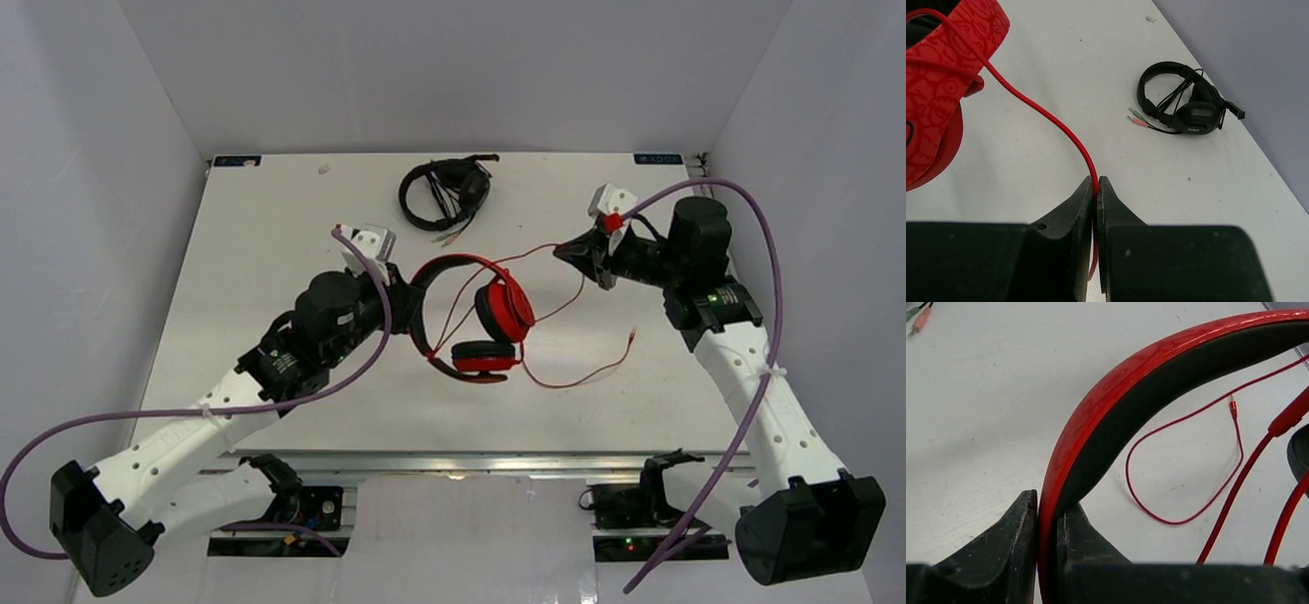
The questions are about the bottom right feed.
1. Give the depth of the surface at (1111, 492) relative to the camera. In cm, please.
42.5 cm
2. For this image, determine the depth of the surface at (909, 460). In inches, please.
13.7 in
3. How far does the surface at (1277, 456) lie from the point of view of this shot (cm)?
54.9 cm
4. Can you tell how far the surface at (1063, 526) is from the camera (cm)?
10.3 cm
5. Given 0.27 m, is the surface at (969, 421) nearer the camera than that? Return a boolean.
False
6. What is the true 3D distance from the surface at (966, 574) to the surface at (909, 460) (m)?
0.324 m
